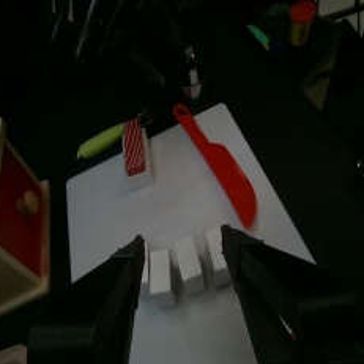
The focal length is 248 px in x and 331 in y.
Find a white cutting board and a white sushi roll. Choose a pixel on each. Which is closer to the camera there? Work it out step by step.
White cutting board: pixel (126, 213), depth ≈ 34.2 cm
White sushi roll: pixel (186, 273), depth ≈ 25.0 cm
Comparison: 25.0 < 34.2
Closer to the camera: white sushi roll
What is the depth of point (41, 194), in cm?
37.2
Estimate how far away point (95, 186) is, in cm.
37.4
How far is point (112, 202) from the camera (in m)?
0.355
